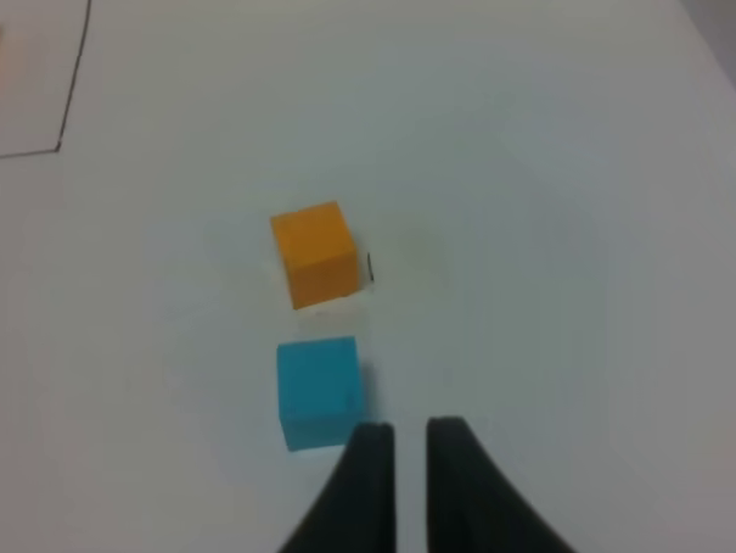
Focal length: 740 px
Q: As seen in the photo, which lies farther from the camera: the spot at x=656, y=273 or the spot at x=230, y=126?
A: the spot at x=230, y=126
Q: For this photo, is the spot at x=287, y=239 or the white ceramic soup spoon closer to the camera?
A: not in this picture
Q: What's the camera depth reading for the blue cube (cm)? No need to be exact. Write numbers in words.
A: thirty-five centimetres
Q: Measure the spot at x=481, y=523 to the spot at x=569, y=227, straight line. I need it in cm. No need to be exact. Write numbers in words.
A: forty centimetres
